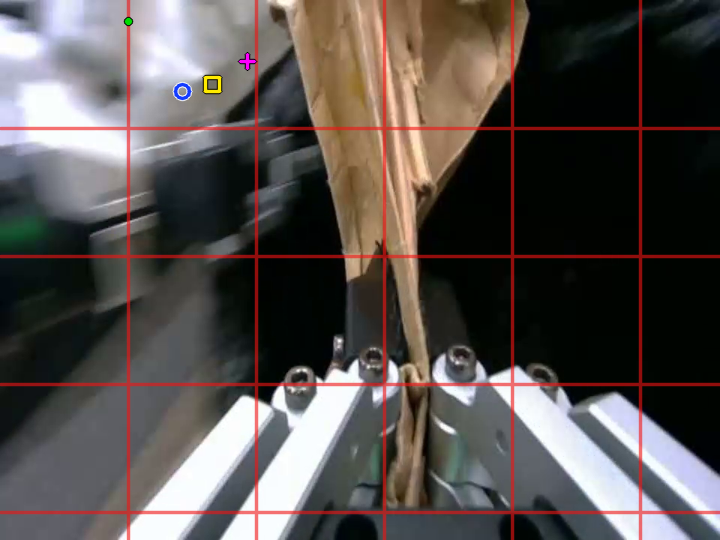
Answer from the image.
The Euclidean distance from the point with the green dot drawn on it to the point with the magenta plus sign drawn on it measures 15 cm.
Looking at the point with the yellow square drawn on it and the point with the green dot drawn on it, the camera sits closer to the point with the green dot drawn on it.
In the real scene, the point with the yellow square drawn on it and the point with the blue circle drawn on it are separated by 4 cm, point to point.
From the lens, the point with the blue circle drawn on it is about 45 cm away.
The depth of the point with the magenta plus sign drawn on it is 51 cm.
